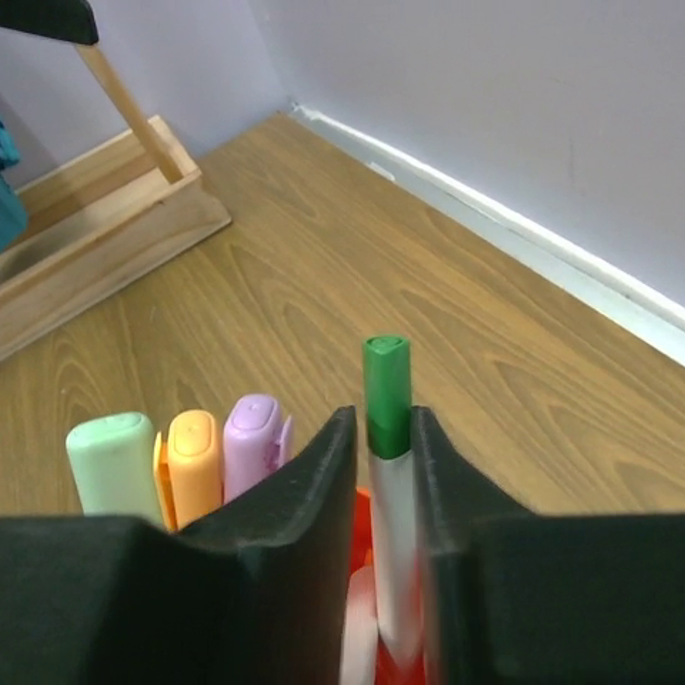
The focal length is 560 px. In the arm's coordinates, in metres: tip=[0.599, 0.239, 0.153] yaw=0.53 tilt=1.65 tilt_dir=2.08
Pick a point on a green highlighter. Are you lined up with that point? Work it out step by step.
Green highlighter: at (109, 448)
Where the gripper would land if lowered vertically: (383, 419)
Error right in the image ≈ -0.084 m
Error up in the image ≈ 0.004 m
Image right, in the arm's axes = (cos(yaw), sin(yaw)) = (cos(0.53), sin(0.53)) = (0.863, 0.506)
Image up, in the arm's axes = (-sin(yaw), cos(yaw)) = (-0.506, 0.863)
Move = error right * image right + error up * image up = -0.084 * (0.863, 0.506) + 0.004 * (-0.506, 0.863) = (-0.075, -0.039) m
Target = tip + move = (0.599, 0.239) + (-0.075, -0.039) = (0.524, 0.200) m
Length of the move = sqrt((-0.075)^2 + (-0.039)^2) = 0.085 m
Lined up (within 0.02 m)? 0.085 >= 0.02, so no
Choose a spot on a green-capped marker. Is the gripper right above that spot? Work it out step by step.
Green-capped marker: at (388, 357)
Where the gripper would land if lowered vertically: (383, 419)
Error right in the image ≈ 0.008 m
Error up in the image ≈ 0.000 m
Image right, in the arm's axes = (cos(yaw), sin(yaw)) = (cos(0.53), sin(0.53)) = (0.863, 0.506)
Image up, in the arm's axes = (-sin(yaw), cos(yaw)) = (-0.506, 0.863)
Move = error right * image right + error up * image up = 0.008 * (0.863, 0.506) + 0.000 * (-0.506, 0.863) = (0.007, 0.004) m
Target = tip + move = (0.599, 0.239) + (0.007, 0.004) = (0.606, 0.243) m
Length of the move = sqrt(0.007^2 + 0.004^2) = 0.008 m
Lined up (within 0.02 m)? 0.008 < 0.02, so yes
